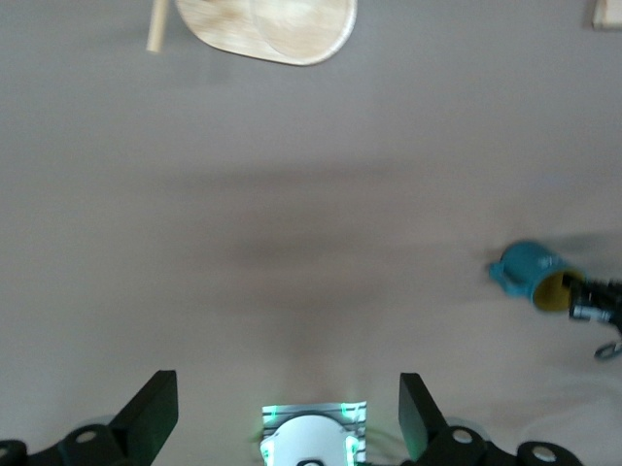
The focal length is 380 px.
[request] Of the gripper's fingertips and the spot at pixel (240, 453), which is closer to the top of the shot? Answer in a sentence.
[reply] The gripper's fingertips are nearer the top of the shot than the spot at pixel (240, 453).
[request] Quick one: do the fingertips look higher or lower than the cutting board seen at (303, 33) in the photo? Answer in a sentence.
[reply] In the photo, the fingertips appear lower than the cutting board seen at (303, 33).
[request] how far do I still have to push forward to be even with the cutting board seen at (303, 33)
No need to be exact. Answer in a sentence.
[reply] Counting only the direction the gripper points, the cutting board seen at (303, 33) is ahead of the jaw tips by 0.32 metres.
